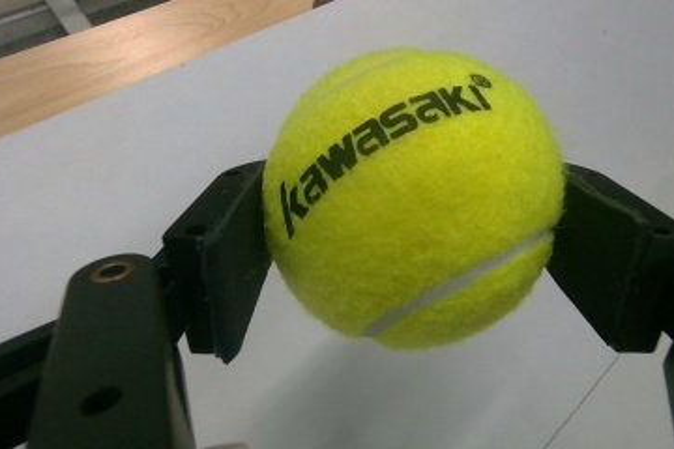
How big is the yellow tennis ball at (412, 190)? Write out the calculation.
True size ≈ 5.1 cm
Endpoints: (372, 336), (451, 53)
Size in the image = sqrt((451 - 372)^2 + (336 - 53)^2) = 294 px
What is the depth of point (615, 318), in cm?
8.0
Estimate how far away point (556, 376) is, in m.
0.186
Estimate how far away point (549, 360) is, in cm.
18.9
